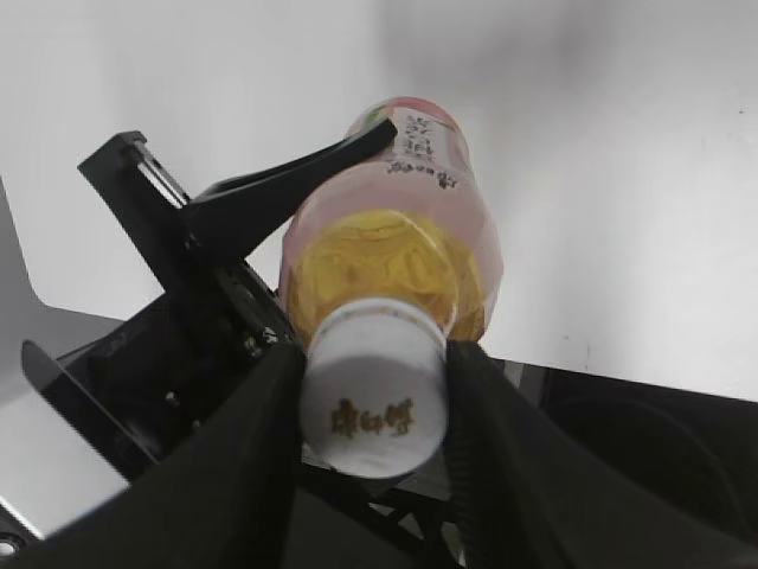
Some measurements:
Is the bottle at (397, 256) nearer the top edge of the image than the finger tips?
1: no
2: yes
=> 2
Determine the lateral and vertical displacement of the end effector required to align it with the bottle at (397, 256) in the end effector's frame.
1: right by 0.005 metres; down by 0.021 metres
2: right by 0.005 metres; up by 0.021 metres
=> 2
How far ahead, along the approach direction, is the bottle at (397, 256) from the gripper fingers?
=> 0.019 metres
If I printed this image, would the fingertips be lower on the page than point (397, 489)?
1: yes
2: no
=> 2
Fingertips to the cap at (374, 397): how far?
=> 0.018 metres
